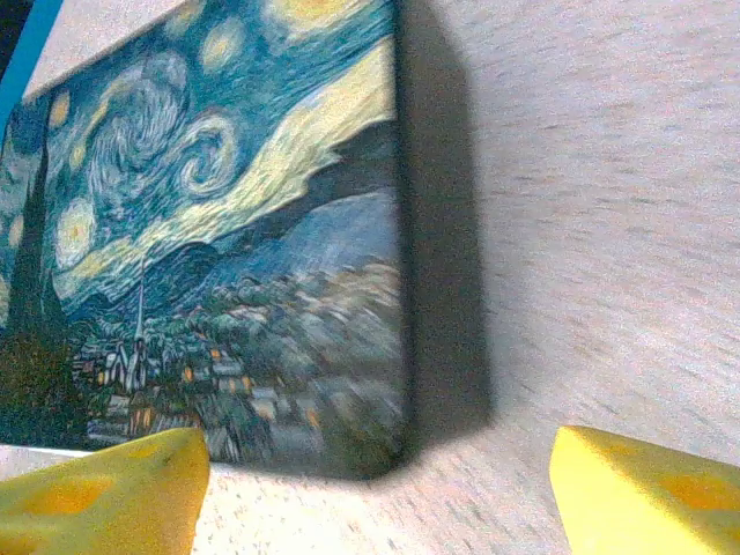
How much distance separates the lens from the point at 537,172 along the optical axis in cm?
18.7

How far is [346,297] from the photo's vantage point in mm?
119

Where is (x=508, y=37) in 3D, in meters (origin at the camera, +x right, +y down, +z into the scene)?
(0.062, -0.111, 0.204)

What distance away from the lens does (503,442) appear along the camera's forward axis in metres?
0.174

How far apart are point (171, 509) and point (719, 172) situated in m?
0.190

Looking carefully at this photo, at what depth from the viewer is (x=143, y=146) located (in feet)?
0.590

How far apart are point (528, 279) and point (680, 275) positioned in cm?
5.1

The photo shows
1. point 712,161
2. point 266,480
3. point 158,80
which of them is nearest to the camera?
point 712,161

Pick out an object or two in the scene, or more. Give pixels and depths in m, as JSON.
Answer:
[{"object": "tin", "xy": [231, 231], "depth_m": 0.145}]

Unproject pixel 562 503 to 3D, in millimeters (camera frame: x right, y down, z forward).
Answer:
(38, 44, 89)

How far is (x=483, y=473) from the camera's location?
175mm

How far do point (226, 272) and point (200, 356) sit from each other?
0.028m

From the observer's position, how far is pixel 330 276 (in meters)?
0.123

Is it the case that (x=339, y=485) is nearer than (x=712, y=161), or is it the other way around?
(x=339, y=485)

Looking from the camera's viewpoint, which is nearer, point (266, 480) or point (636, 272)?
point (636, 272)

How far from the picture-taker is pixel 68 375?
0.176 metres

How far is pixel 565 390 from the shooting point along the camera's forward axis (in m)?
0.167

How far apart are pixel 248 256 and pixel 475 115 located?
0.128m
